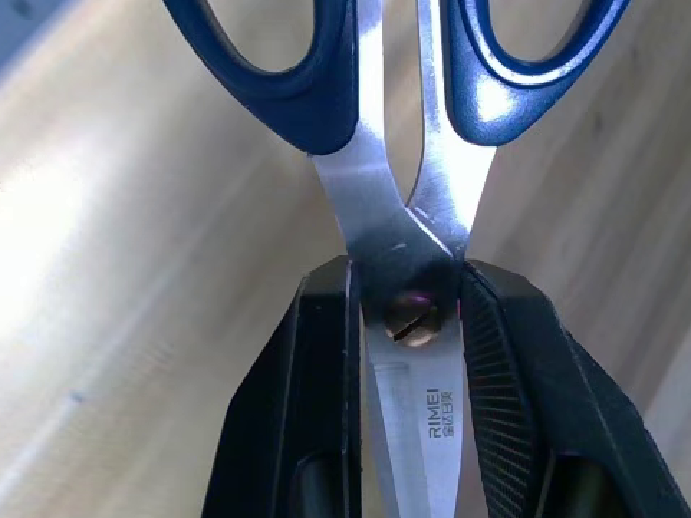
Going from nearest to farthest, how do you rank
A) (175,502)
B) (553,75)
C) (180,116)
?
(553,75), (175,502), (180,116)

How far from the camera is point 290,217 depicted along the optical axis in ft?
0.587

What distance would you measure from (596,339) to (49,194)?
0.179 metres

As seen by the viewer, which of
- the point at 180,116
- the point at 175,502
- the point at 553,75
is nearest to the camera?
the point at 553,75

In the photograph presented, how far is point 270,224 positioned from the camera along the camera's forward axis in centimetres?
17.9

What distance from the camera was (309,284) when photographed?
0.086 meters

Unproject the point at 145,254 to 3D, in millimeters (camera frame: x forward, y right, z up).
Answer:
(181, -64, 1)

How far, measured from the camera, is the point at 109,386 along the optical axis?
172 millimetres

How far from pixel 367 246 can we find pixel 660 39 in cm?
15.0

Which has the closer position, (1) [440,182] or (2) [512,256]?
(1) [440,182]

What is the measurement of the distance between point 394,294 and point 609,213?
10.2cm

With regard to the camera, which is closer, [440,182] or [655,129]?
[440,182]

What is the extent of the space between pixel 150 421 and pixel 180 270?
0.149 ft

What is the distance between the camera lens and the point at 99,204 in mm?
187

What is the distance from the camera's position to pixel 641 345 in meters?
0.157

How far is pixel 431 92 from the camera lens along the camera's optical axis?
85 mm

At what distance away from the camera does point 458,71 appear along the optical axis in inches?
3.22

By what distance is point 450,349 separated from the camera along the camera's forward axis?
0.101 metres

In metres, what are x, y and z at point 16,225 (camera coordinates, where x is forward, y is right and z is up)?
(0.188, -0.110, 0.011)

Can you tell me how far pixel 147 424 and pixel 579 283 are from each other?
5.23 inches

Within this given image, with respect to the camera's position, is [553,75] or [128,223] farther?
[128,223]

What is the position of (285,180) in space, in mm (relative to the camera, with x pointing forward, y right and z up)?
(182, -20, 26)
